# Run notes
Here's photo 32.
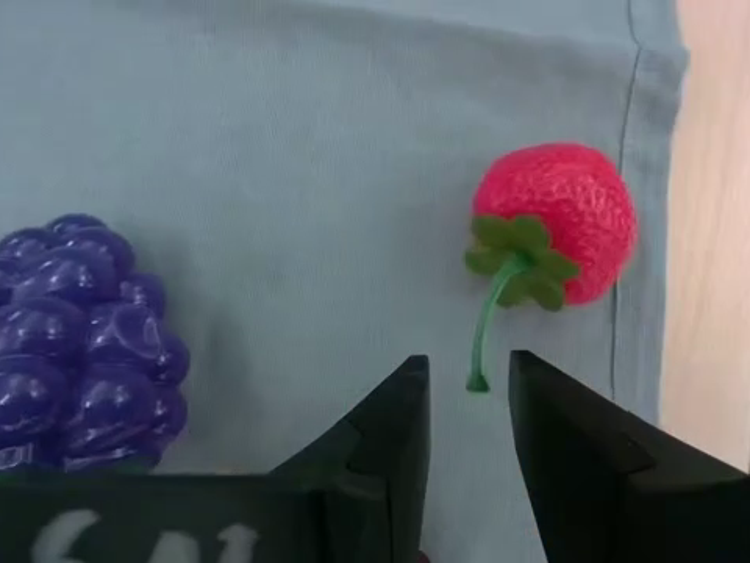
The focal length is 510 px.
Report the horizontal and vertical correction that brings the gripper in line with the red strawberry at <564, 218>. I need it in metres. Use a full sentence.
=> Move 0.021 m to the right and 0.032 m up to align with the red strawberry at <564, 218>.
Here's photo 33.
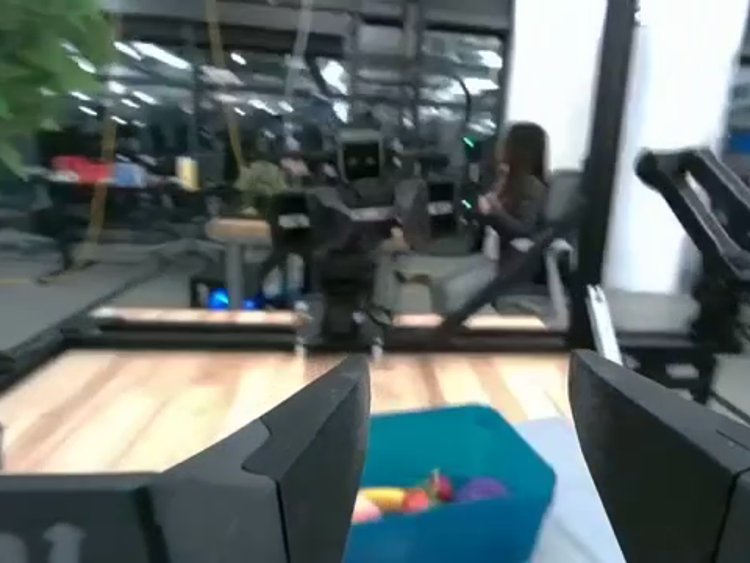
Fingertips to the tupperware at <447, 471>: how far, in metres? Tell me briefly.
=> Roughly 0.355 m.
